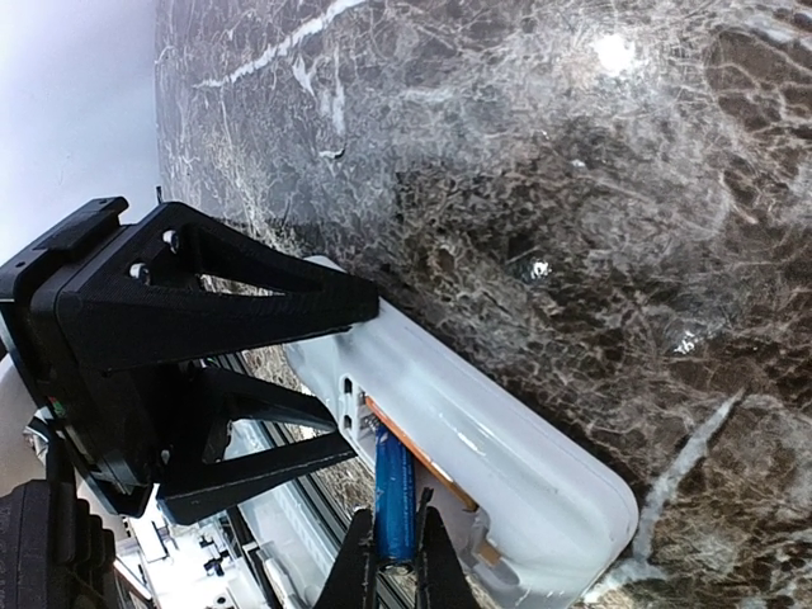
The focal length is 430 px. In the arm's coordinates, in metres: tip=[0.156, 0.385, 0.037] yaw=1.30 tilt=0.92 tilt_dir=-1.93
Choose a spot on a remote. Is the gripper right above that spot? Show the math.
Remote: pixel (508, 432)
Spot straight below the gripper: (395, 526)
Error right in the image ≈ 0.015 m
Error up in the image ≈ 0.029 m
Image right, in the arm's axes = (cos(yaw), sin(yaw)) = (cos(1.30), sin(1.30)) = (0.267, 0.964)
Image up, in the arm's axes = (-sin(yaw), cos(yaw)) = (-0.964, 0.267)
Move = error right × image right + error up × image up = 0.015 × (0.267, 0.964) + 0.029 × (-0.964, 0.267) = (-0.024, 0.022) m
Goal = tip + move = (0.156, 0.385) + (-0.024, 0.022) = (0.132, 0.407) m
Distance to move = √((-0.024)² + 0.022²) = 0.033 m
Lined up (within 0.02 m)? 0.033 ≥ 0.02, so no
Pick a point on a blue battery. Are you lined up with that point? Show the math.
Blue battery: pixel (393, 489)
Spot straight below the gripper: (395, 526)
Error right in the image ≈ -0.006 m
Error up in the image ≈ 0.004 m
Image right, in the arm's axes = (cos(yaw), sin(yaw)) = (cos(1.30), sin(1.30)) = (0.267, 0.964)
Image up, in the arm's axes = (-sin(yaw), cos(yaw)) = (-0.964, 0.267)
Move = error right × image right + error up × image up = -0.006 × (0.267, 0.964) + 0.004 × (-0.964, 0.267) = (-0.005, -0.005) m
Goal = tip + move = (0.156, 0.385) + (-0.005, -0.005) = (0.151, 0.380) m
Distance to move = √((-0.005)² + (-0.005)²) = 0.007 m
Lined up (within 0.02 m)? 0.007 < 0.02, so yes
